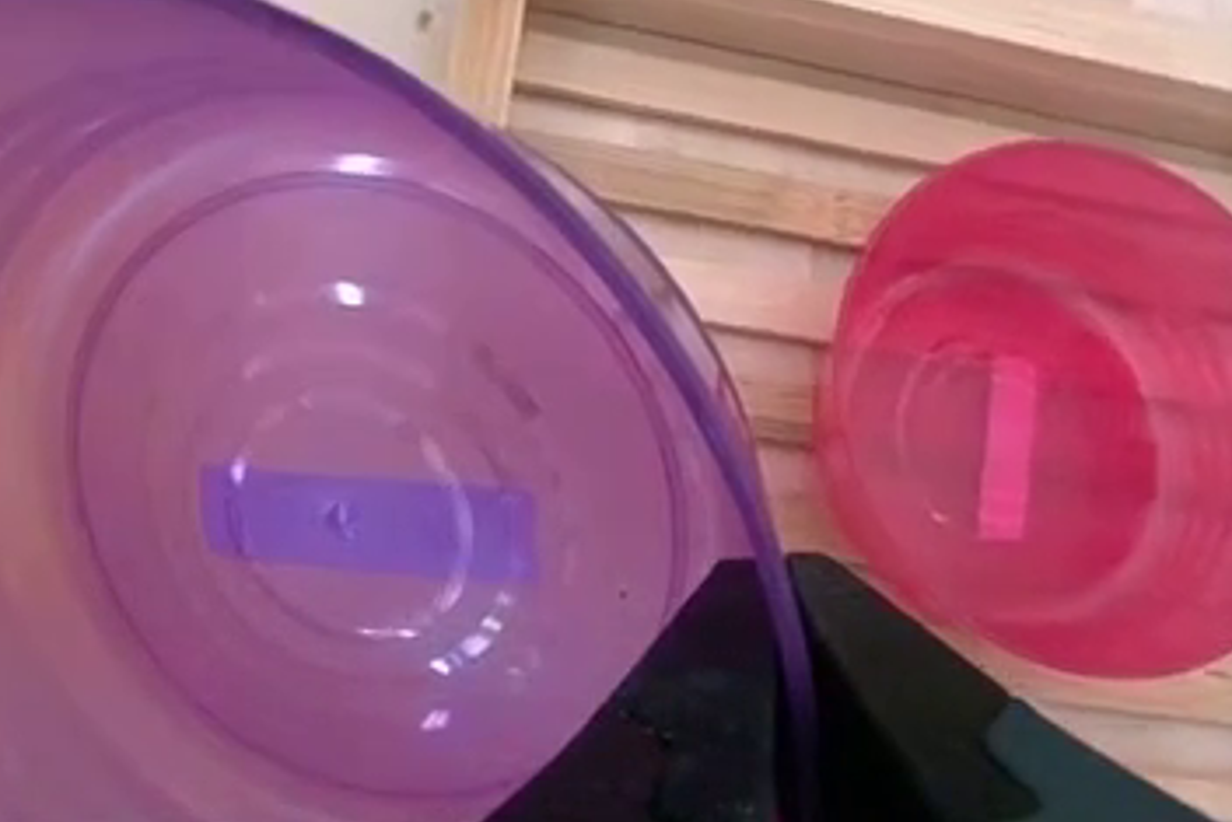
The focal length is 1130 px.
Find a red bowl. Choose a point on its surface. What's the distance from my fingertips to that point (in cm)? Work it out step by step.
Where the fingertips would meet: at (758, 604), depth ≈ 10.9 cm
Red bowl: at (1076, 414), depth ≈ 28.7 cm
Ahead = object depth - fingertip depth = 28.7 - 10.9 = 17.8 cm
Right of the fingertips ≈ 9.8 cm
Down from the fingertips ≈ -1.8 cm
Distance = √(ahead² + right² + down²) = √(17.8² + 9.8² + (-1.8)²) = 20.4 cm
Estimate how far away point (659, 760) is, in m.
0.065
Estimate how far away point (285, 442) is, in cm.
13.4
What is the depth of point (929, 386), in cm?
28.2
